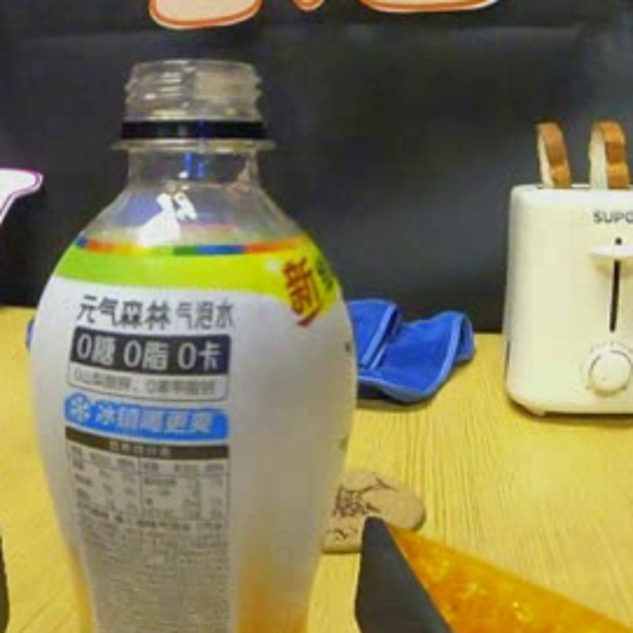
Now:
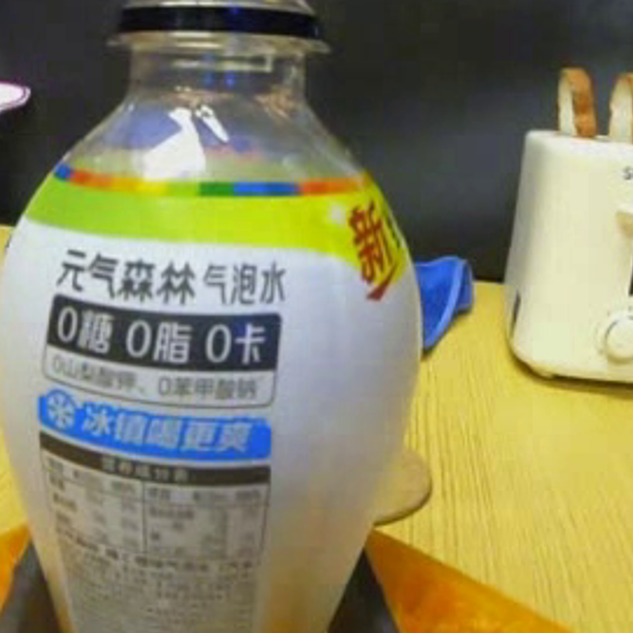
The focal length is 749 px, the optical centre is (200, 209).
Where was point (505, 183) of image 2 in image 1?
[498, 238]
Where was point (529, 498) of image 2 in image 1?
[521, 525]
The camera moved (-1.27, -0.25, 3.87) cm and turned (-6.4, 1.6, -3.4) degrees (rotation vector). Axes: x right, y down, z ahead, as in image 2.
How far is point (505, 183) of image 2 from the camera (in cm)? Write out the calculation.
Same point in image 1: (498, 238)
Lens distortion: too large to triangulate
Depth ≈ 66.1 cm
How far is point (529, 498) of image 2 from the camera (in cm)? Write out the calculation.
Same point in image 1: (521, 525)
Lens distortion: too large to triangulate
Depth ≈ 30.3 cm
